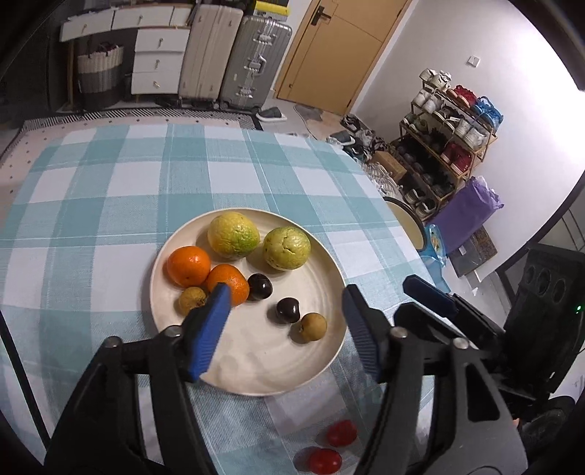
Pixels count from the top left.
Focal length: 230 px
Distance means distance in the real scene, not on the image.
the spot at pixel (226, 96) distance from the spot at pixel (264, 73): 0.31 meters
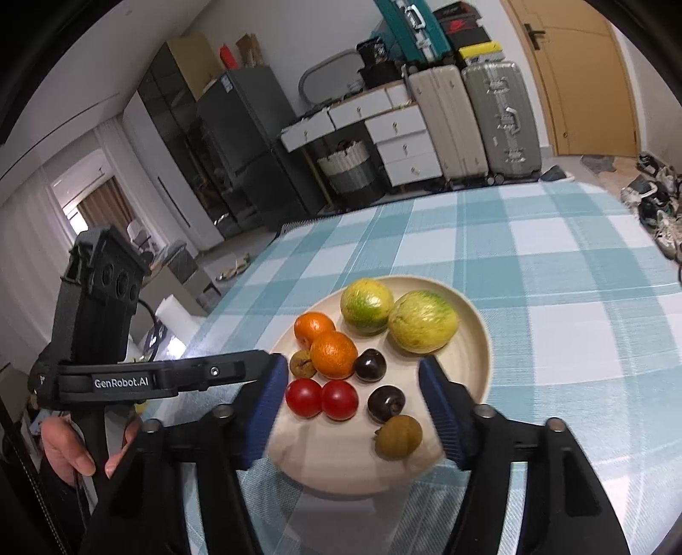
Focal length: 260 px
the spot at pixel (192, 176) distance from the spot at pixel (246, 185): 0.83 meters
